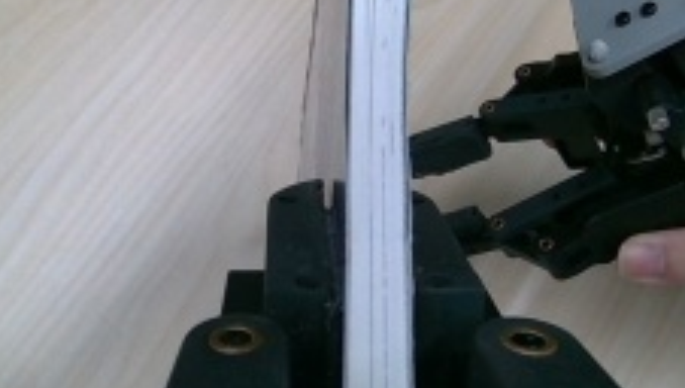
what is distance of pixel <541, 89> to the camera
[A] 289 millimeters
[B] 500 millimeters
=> A
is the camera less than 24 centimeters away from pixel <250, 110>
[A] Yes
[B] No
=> B
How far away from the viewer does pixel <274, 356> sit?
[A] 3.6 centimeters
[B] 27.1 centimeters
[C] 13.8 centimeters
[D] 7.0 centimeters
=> D
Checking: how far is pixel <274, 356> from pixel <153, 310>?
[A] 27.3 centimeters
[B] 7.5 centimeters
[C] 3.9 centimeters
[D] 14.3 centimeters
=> A
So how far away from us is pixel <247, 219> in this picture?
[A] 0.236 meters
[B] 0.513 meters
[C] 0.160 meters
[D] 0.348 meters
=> D
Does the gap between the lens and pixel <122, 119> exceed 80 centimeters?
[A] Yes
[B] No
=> B
